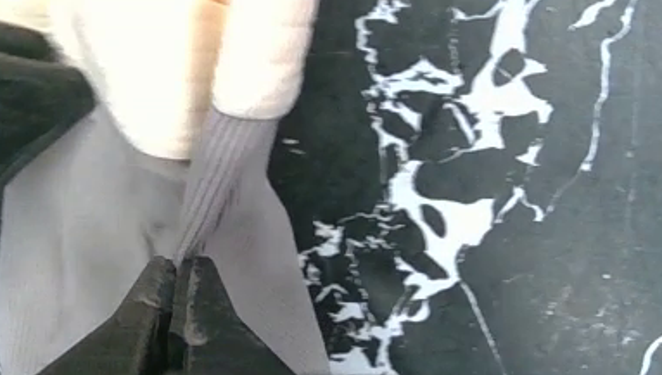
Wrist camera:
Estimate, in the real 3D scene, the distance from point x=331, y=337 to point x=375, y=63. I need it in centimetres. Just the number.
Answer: 7.8
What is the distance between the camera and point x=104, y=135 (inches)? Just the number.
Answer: 7.6
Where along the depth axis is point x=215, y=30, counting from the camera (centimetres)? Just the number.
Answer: 16.2
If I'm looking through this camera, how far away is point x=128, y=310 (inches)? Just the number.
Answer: 4.3
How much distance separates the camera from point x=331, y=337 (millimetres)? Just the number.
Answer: 217
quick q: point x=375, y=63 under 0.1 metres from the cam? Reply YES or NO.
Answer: NO
